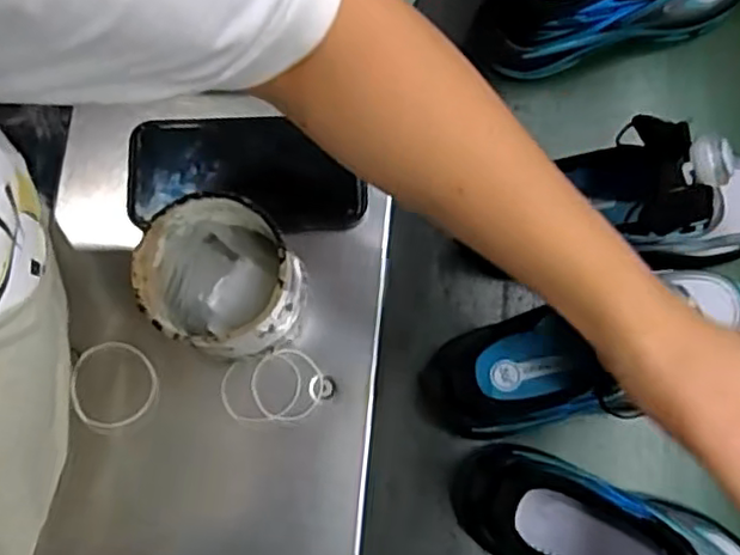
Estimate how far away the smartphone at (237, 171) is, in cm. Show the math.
Edges: (126, 188), (367, 188)
Actual size across the view ≈ 16.5 cm
Size in the image = 367 - 126 = 241 px
Focal length ≈ 750 px
Depth = focal length × actual size / size in the image = 750 × 16.5 / 241 = 51.3 cm
